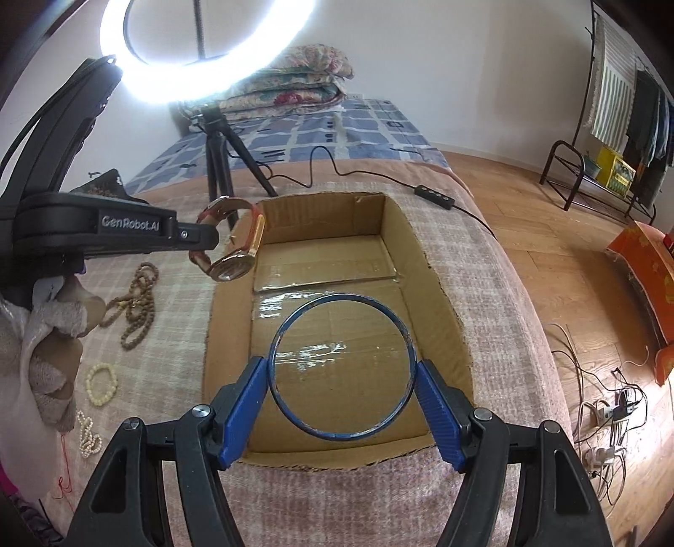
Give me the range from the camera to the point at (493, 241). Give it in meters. 0.338m
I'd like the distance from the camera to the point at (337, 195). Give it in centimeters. 28.3cm
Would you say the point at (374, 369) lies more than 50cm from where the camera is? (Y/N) N
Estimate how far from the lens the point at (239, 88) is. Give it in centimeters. 75.4cm
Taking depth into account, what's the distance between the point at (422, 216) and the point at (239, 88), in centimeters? 97.9cm
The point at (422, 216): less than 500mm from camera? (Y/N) Y
